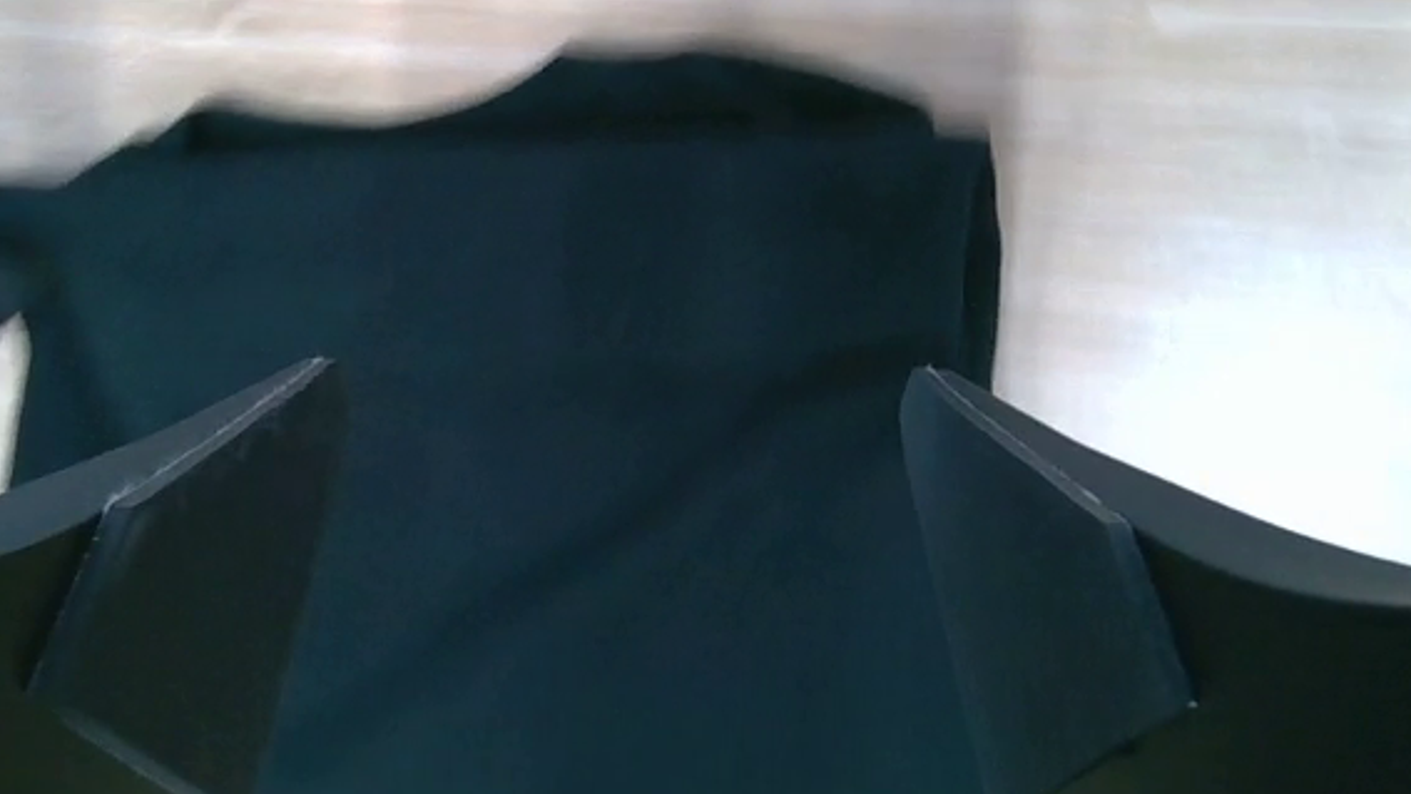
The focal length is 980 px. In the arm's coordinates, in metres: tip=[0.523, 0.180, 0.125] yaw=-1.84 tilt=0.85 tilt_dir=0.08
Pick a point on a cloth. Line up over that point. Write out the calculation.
Cloth: pixel (628, 302)
Going straight down, the gripper lands at: (763, 312)
Error right in the picture ≈ -0.034 m
Error up in the picture ≈ 0.001 m
Picture right, in the arm's axes = (cos(yaw), sin(yaw)) = (cos(-1.84), sin(-1.84)) = (-0.266, -0.964)
Picture up, in the arm's axes = (-sin(yaw), cos(yaw)) = (0.964, -0.266)
Move = error right * picture right + error up * picture up = -0.034 * (-0.266, -0.964) + 0.001 * (0.964, -0.266) = (0.010, 0.033) m
Goal = tip + move = (0.523, 0.180) + (0.010, 0.033) = (0.533, 0.213) m
Length of the move = sqrt(0.010^2 + 0.033^2) = 0.034 m
Lined up already (within 0.02 m)? 0.034 >= 0.02, so no
